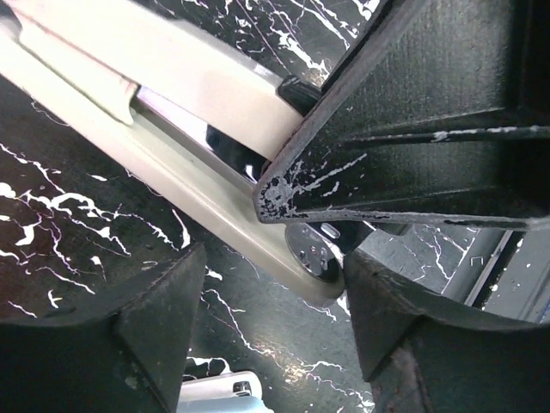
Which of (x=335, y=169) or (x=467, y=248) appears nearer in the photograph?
(x=335, y=169)

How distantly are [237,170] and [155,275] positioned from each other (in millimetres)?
43

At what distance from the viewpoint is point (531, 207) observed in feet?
0.261

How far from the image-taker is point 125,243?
245 mm

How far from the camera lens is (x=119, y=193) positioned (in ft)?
0.800

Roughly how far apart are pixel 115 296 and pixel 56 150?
0.197 m

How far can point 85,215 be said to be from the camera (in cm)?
23.9

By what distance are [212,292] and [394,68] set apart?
219mm

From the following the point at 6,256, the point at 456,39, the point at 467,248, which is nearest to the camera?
the point at 456,39

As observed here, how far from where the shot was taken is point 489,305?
0.312 meters

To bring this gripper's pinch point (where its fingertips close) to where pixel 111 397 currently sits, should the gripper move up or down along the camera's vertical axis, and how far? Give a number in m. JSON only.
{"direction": "down", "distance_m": 0.021}

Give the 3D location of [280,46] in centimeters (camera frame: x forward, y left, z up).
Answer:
(26.9, -0.4, 13.1)

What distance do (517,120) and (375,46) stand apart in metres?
0.037

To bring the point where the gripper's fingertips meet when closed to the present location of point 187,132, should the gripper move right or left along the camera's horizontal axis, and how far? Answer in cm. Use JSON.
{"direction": "left", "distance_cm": 2.7}

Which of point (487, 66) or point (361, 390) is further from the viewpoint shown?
point (361, 390)

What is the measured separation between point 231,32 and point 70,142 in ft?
0.478

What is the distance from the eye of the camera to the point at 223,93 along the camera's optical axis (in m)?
0.097

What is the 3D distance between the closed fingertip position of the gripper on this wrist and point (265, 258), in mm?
33

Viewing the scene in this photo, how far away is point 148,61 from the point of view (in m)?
0.095

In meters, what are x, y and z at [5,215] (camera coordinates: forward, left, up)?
(0.228, 0.187, -0.004)

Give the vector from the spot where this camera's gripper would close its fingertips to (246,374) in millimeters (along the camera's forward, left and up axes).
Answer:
(107, 21, -108)

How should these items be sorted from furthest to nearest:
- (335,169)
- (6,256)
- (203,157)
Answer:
1. (6,256)
2. (203,157)
3. (335,169)

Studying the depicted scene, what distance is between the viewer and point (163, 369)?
100 millimetres

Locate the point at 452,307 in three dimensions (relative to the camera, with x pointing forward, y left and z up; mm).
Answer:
(81, -43, -24)

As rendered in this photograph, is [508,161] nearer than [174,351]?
Yes

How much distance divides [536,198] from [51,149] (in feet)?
0.895

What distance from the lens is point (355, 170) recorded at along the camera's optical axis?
0.302ft
